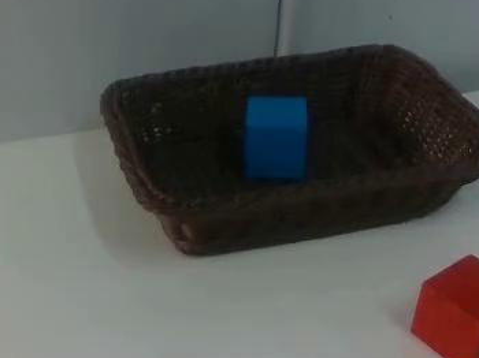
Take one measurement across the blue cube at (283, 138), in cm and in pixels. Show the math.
Physical span ≈ 4.8 cm
Edge pixels: (245, 138), (307, 138)
Apparent span = 307 − 245 = 62 px
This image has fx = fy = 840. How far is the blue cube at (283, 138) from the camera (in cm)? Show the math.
Depth = focal length × physical span / apparent span = 840 × 4.8 / 62 = 65.0 cm
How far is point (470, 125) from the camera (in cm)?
67.2
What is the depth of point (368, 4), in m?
0.777
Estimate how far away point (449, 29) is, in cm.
81.7
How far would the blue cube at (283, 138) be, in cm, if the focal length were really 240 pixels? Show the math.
Depth = focal length × physical span / apparent span = 240 × 4.8 / 62 = 18.6 cm
